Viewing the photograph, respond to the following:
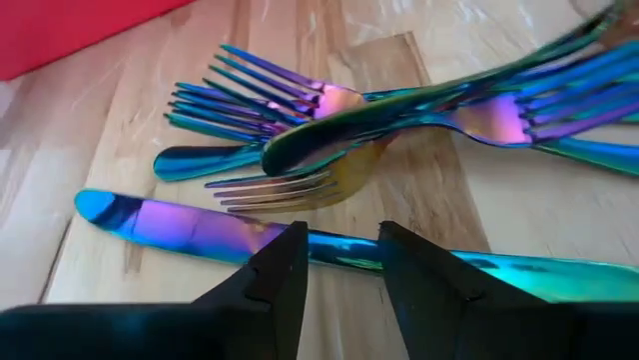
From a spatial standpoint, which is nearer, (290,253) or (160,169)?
(290,253)

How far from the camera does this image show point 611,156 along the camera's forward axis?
0.331 ft

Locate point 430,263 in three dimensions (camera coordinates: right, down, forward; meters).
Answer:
(0.026, 0.019, 0.074)

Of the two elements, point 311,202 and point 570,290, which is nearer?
point 570,290

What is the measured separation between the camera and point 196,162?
0.147 m

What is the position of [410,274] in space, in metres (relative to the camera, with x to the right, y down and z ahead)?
(0.023, 0.023, 0.081)

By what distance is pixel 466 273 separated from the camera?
2.75 inches

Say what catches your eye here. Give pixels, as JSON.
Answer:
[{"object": "knife", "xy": [190, 225]}, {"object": "silverware", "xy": [329, 110]}]

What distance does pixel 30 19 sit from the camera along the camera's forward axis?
8.22 inches

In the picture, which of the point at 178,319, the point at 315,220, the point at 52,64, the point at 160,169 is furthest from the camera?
the point at 52,64

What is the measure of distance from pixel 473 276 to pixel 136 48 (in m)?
0.238

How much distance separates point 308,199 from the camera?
0.399 ft

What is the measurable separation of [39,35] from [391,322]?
0.917ft

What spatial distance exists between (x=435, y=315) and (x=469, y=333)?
12mm

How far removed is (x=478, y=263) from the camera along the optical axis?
0.298 ft

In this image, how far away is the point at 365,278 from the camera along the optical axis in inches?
4.13

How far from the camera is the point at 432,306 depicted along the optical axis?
70mm
